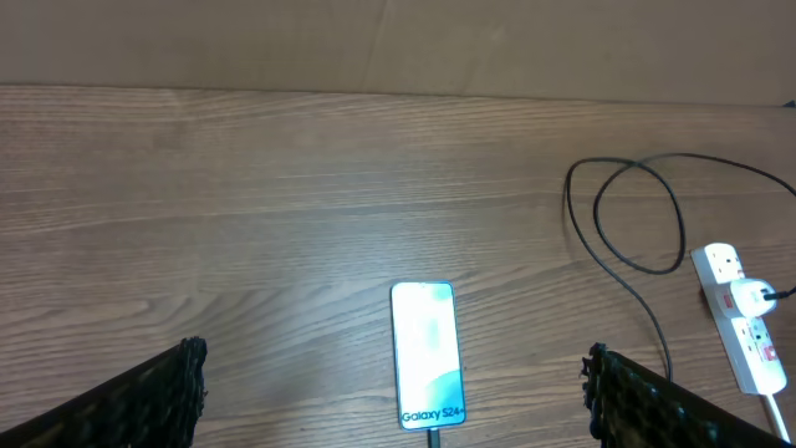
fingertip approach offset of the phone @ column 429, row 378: 25.8cm
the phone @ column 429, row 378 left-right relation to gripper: right
